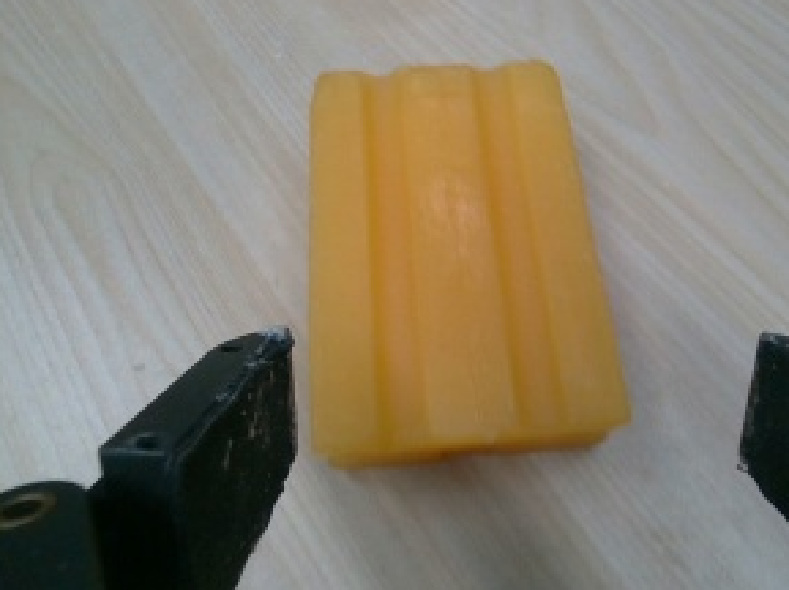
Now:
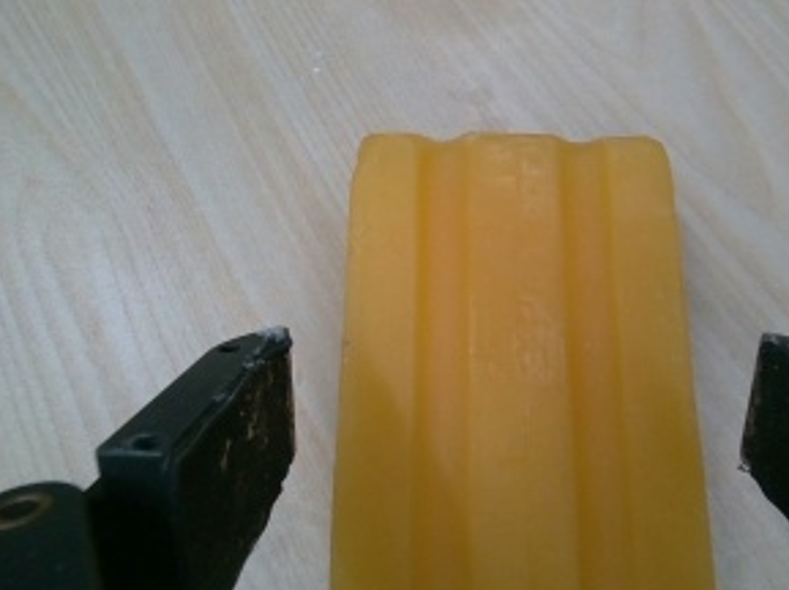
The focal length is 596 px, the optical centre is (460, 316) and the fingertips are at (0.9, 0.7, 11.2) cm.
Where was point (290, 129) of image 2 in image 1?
[259, 99]
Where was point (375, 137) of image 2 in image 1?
[326, 76]
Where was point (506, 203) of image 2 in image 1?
[434, 122]
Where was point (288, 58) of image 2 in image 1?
[254, 49]
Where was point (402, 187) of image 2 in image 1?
[350, 108]
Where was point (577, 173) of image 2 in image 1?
[488, 93]
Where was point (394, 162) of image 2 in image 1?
[342, 94]
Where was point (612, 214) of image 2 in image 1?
[518, 124]
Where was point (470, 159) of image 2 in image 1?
[403, 88]
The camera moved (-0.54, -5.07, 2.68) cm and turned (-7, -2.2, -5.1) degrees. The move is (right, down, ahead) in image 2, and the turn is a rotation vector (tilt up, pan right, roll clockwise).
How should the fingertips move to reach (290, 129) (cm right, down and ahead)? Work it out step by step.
In image 1: (259, 99)
Lens distortion: small
Corrected for the turn = (259, 99) rotated by (7, 2.2, 5.1) degrees = (298, -2)
Shift in y = -2 - 129 = -131 px
Pixels from centre = -2 - 316 = -318 px
Depth = (focal length × move down - pixels from centre × move ahead) / shift = (596 × (-5.07) - (-318) × 2.68) / (-131) = (-3021.72 - (-852.24)) / (-131) = -2169.48 / (-131) = 16.6 cm
Right of the camera = (x - centre x) × depth / focal length = (290 - 460) × 16.6 / 596 = -4.7 cm
Down from the camera = (y - centre y) × depth / focal length = (129 - 316) × 16.6 / 596 = -5.2 cm
Offset = (right, down, depth) - fingertips = (-4.7, -5.2, 16.6) - (0.9, 0.7, 11.2) = (-5.6, -5.9, 5.4) cm
Between the fingers? no
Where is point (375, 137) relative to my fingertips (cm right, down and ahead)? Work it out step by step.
In image 1: (326, 76)
Lens distortion: small
Corrected for the turn = (326, 76) rotated by (7, 2.2, 5.1) degrees = (369, -22)
Shift in y = -22 - 137 = -159 px
Pixels from centre = -22 - 316 = -338 px
Depth = (focal length × move down - pixels from centre × move ahead) / shift = (596 × (-5.07) - (-338) × 2.68) / (-159) = (-3021.72 - (-905.84)) / (-159) = -2115.88 / (-159) = 13.3 cm
Right of the camera = (x - centre x) × depth / focal length = (375 - 460) × 13.3 / 596 = -1.9 cm
Down from the camera = (y - centre y) × depth / focal length = (137 - 316) × 13.3 / 596 = -4.0 cm
Offset = (right, down, depth) - fingertips = (-1.9, -4.0, 13.3) - (0.9, 0.7, 11.2) = (-2.8, -4.7, 2.1) cm
Between the fingers? no
